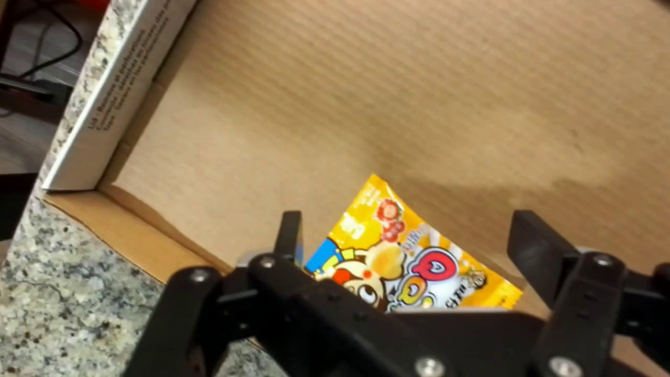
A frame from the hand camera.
[request] Estimate the camera's range to point [244, 174]. Use inches.
[reply] about 9.9 inches
[request] Are the camera and the wall at [157, 253] separated by more than 4.2 inches?
[reply] yes
[request] Report the depth difference of point [380, 236] with respect to point [286, 251]. Use inches.
[reply] about 4.2 inches
